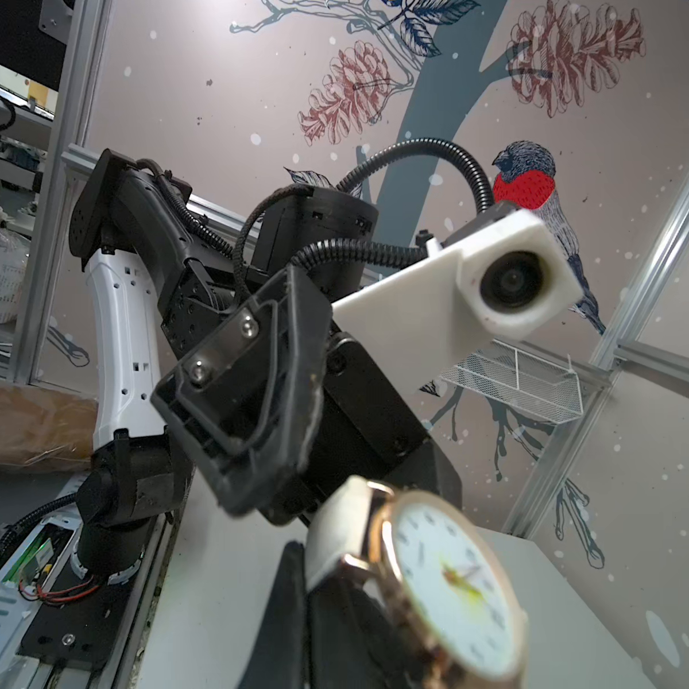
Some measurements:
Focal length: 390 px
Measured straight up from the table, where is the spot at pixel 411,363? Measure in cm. 34.4
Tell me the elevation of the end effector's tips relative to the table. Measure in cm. 30.8
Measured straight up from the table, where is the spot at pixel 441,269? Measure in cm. 38.2
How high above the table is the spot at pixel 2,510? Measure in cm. 0.0
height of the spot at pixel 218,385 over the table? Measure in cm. 32.4
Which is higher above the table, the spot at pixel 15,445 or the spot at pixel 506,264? spot at pixel 506,264
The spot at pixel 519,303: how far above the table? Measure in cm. 38.1
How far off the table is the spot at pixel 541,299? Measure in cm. 38.5
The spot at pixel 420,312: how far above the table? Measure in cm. 36.5
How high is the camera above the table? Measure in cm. 37.6
